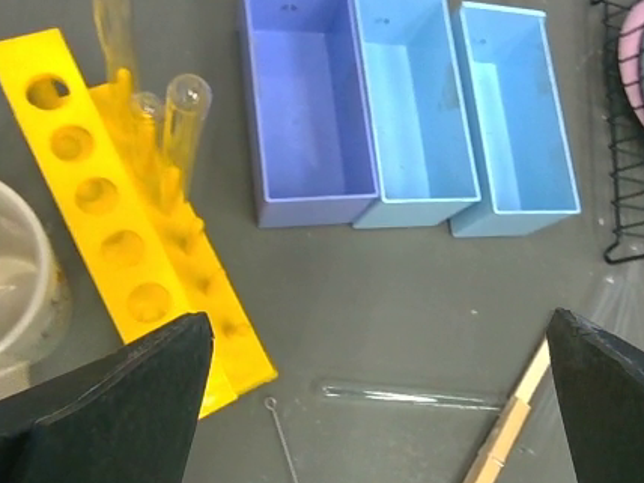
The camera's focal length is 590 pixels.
Along where the gripper points, the separation between its tips and the yellow tube rack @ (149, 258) is 116 mm.
